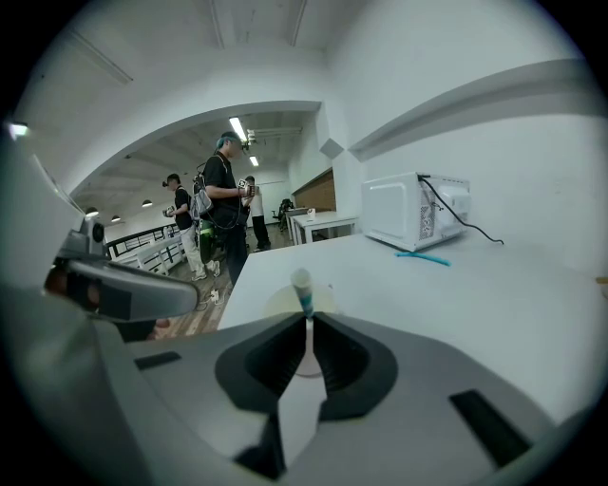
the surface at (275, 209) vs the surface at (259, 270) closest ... the surface at (259, 270)
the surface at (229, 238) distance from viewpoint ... 1.13 m
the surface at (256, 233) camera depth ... 3.13 m
